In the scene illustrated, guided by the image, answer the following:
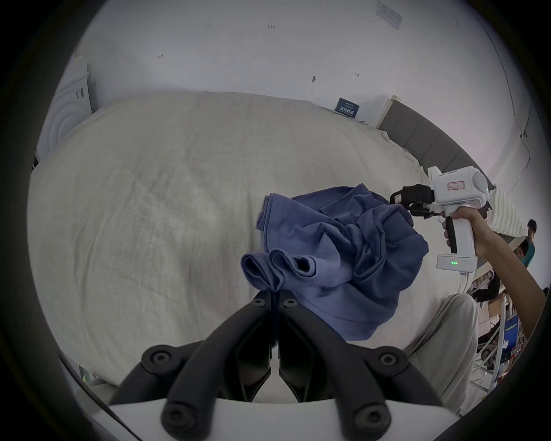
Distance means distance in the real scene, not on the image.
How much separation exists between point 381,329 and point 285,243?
21.0 cm

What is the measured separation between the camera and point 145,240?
17.6 cm

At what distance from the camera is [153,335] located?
0.119 m

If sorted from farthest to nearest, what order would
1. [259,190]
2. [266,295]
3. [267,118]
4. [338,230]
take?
1. [267,118]
2. [259,190]
3. [338,230]
4. [266,295]

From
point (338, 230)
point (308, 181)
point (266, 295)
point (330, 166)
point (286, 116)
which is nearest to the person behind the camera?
point (266, 295)

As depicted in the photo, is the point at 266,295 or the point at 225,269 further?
the point at 225,269

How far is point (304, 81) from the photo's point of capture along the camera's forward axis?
2.506ft

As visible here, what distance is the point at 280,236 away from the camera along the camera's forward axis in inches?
8.82

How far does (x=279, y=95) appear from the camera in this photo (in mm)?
828

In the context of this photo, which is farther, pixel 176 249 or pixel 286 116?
pixel 286 116

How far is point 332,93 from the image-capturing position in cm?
82.6

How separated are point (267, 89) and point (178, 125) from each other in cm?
73.0

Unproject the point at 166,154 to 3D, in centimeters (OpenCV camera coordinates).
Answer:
(-23.4, -14.3, 27.6)

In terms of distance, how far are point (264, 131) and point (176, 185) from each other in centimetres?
29.5

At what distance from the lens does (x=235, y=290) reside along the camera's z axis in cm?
17.9

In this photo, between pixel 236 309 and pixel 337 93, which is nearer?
pixel 236 309

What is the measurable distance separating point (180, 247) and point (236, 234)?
80 mm

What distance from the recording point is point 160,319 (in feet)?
0.436

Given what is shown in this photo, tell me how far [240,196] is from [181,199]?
98mm

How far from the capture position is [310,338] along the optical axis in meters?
0.059

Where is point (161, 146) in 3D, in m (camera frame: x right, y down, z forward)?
(-0.260, -0.169, 0.287)

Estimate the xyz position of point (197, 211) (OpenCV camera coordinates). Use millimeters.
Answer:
(-117, -14, 224)

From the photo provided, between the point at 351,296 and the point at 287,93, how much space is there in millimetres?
1111
